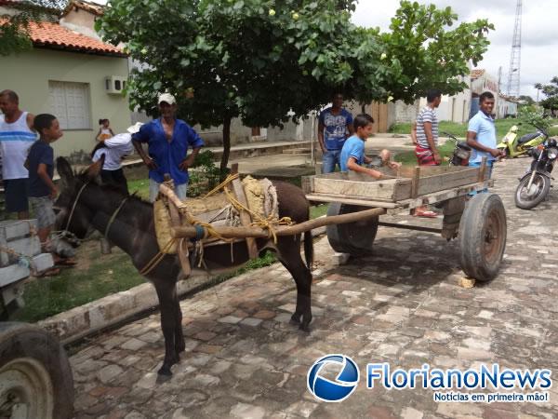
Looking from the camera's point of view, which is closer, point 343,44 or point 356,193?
point 356,193

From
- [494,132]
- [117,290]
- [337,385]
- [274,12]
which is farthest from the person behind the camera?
[274,12]

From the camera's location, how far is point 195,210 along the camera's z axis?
3564 mm

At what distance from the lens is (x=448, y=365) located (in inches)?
138

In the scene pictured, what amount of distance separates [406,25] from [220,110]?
5.08m

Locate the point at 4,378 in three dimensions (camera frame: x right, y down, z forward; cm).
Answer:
(-135, 83, 238)

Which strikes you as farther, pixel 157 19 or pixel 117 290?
pixel 157 19

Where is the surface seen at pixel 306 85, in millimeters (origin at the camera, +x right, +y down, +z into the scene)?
(493, -2230, 8672)

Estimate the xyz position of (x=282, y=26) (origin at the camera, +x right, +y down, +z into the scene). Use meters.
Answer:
(0.05, -2.95, 7.78)

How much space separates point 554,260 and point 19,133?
6385mm

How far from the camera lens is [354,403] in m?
3.09

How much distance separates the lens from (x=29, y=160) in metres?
4.97

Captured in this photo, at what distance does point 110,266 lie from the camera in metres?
5.63

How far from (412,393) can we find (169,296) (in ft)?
5.93

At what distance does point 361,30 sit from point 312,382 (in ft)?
24.3

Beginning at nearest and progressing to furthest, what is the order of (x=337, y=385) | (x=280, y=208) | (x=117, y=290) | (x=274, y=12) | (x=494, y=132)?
(x=337, y=385) < (x=280, y=208) < (x=117, y=290) < (x=494, y=132) < (x=274, y=12)

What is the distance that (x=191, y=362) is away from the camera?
12.1ft

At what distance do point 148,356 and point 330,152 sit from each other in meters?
4.80

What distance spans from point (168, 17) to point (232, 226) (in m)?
5.20

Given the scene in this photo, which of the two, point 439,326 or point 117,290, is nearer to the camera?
point 439,326

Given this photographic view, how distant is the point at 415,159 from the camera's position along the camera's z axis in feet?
49.9

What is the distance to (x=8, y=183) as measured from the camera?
210 inches

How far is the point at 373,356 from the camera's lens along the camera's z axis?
366 cm
